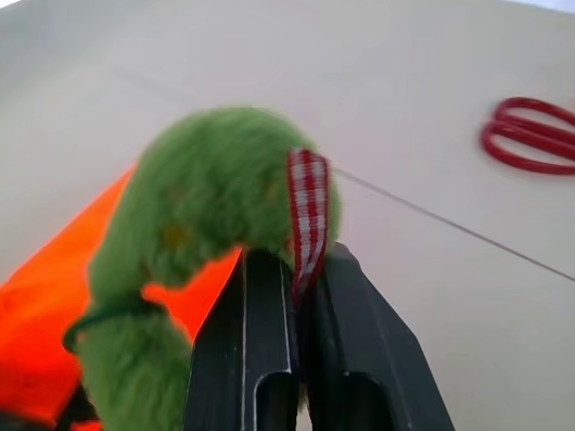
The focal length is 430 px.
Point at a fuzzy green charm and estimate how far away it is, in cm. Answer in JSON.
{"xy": [204, 195], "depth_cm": 7.9}
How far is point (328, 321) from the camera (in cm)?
6.6
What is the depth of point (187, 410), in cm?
6.0
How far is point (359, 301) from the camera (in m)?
0.070
